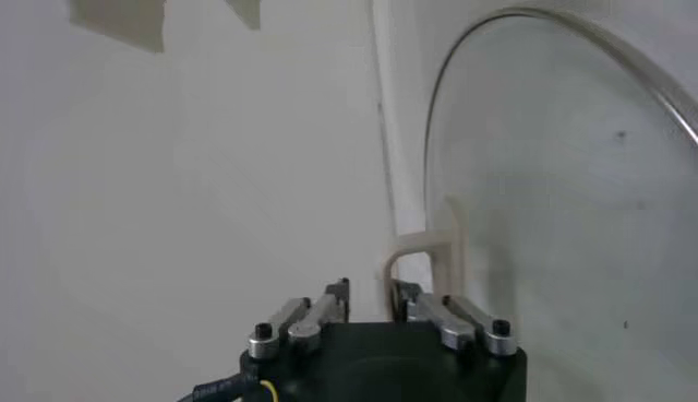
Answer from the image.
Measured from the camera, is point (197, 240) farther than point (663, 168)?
yes
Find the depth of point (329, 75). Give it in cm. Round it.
about 50 centimeters
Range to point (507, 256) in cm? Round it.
about 21 centimeters
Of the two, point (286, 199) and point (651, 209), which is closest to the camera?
point (651, 209)
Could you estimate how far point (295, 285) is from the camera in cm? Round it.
about 56 centimeters
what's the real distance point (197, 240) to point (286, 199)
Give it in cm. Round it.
about 14 centimeters
